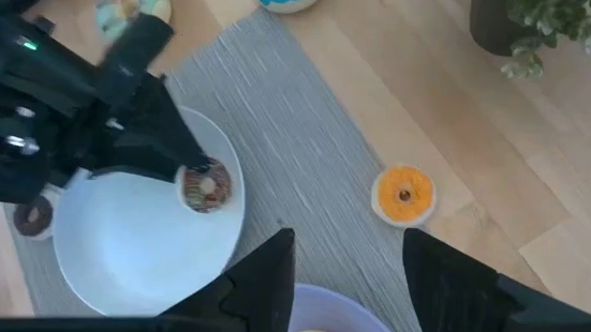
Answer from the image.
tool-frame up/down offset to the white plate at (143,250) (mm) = down: 111
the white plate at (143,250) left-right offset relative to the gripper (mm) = left: 179
